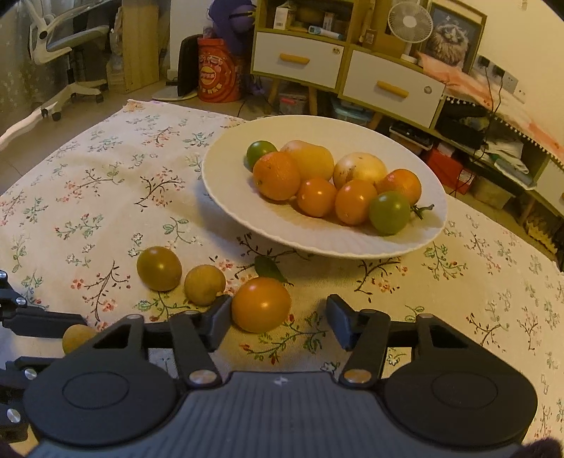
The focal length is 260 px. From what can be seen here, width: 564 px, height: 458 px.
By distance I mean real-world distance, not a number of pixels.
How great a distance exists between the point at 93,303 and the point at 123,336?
106 millimetres

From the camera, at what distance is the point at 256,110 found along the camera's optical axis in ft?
3.62

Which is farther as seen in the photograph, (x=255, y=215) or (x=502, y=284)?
(x=502, y=284)

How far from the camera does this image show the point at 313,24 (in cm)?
81.1

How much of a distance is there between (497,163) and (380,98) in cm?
52.4

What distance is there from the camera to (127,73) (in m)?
1.18

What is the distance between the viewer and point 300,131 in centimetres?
27.0

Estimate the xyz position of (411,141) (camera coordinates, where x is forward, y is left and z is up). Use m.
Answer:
(0.867, -0.504, 0.378)

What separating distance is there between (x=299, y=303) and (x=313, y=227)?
55 mm

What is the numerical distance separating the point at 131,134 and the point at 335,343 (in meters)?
0.33

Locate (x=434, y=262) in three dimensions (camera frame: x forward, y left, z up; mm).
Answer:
(204, -137, -20)

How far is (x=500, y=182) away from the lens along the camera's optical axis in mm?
774

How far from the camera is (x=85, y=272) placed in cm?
15.7

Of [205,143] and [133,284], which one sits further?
[205,143]

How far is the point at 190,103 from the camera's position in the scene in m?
1.14

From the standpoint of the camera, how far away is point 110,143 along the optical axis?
261 mm

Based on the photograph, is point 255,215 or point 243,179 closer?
point 255,215
